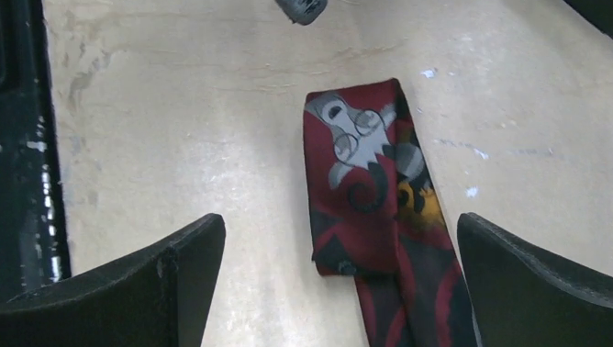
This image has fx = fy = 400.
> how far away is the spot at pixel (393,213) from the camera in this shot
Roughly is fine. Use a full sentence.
From where the picture was taken, the spot at pixel (393,213) is about 7 in away.
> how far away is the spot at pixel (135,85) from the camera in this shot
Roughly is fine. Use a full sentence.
From where the picture was taken, the spot at pixel (135,85) is about 10 in away.
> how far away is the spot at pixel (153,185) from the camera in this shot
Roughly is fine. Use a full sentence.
From where the picture was taken, the spot at pixel (153,185) is about 9 in away.
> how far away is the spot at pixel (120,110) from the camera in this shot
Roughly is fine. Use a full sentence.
From where the picture was taken, the spot at pixel (120,110) is about 10 in away.
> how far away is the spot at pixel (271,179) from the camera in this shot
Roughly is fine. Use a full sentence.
From where the picture was taken, the spot at pixel (271,179) is about 9 in away.
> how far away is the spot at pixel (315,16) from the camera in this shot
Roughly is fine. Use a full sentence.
From where the picture was taken, the spot at pixel (315,16) is about 6 in away.
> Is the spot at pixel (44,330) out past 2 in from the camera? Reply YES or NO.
YES
